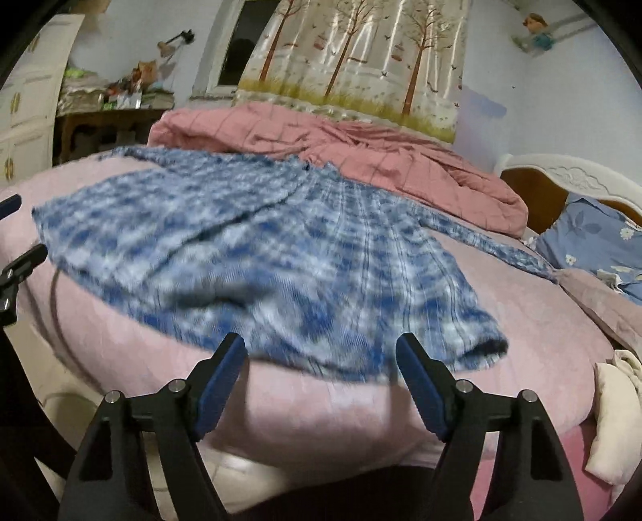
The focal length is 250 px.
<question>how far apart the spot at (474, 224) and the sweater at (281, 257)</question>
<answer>80.2 cm</answer>
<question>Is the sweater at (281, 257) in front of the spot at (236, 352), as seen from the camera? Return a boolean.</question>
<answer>false</answer>
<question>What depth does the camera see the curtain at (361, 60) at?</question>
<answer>102.9 cm</answer>
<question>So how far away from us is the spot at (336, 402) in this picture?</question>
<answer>11.4 cm</answer>
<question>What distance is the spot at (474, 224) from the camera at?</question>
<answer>74.0 cm</answer>
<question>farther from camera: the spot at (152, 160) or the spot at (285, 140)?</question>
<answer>the spot at (285, 140)</answer>
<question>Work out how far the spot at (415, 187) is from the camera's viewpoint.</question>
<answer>76.7 cm</answer>
